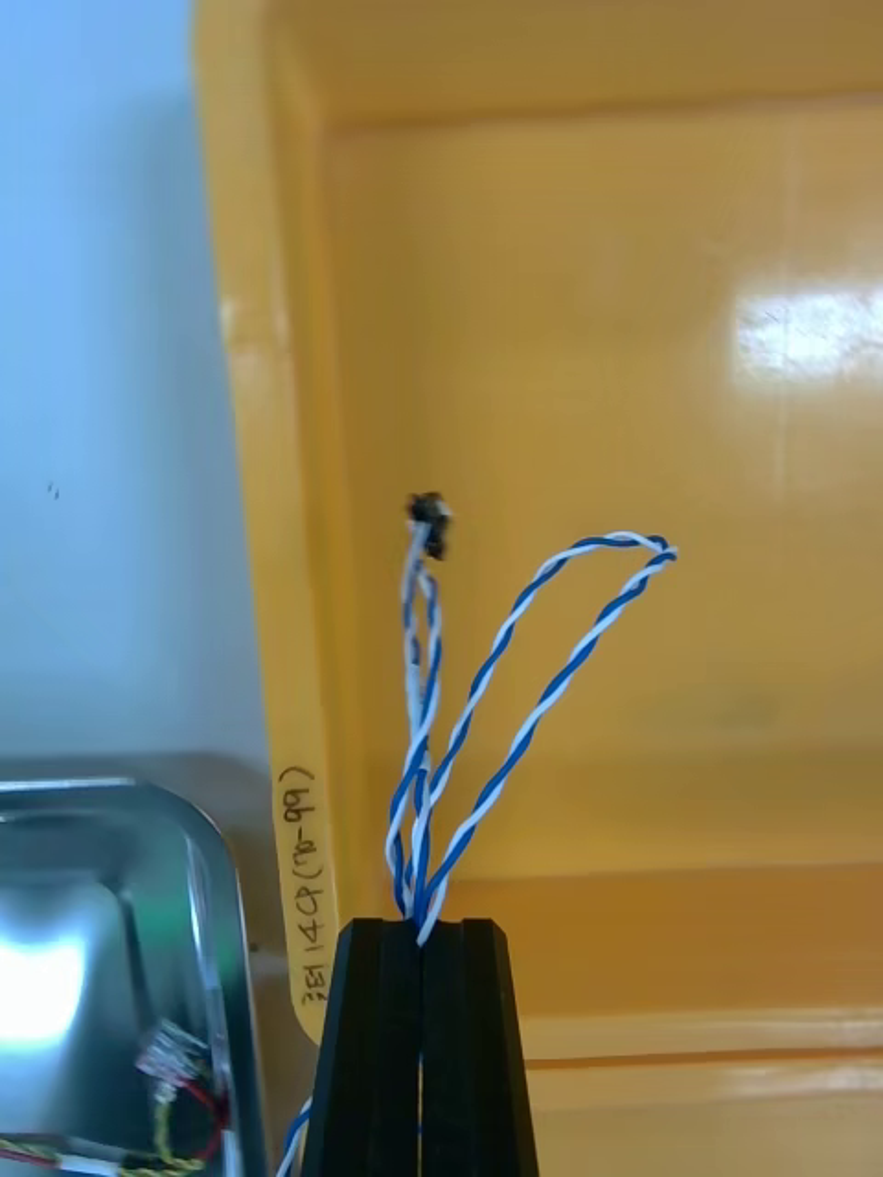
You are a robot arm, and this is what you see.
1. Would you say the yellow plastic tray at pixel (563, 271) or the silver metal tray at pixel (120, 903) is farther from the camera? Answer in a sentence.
Seen from the camera, of the yellow plastic tray at pixel (563, 271) and the silver metal tray at pixel (120, 903) the further one is the silver metal tray.
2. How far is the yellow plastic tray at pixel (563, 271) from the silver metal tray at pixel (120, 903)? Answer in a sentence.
The distance of the yellow plastic tray at pixel (563, 271) from the silver metal tray at pixel (120, 903) is about 0.285 m.
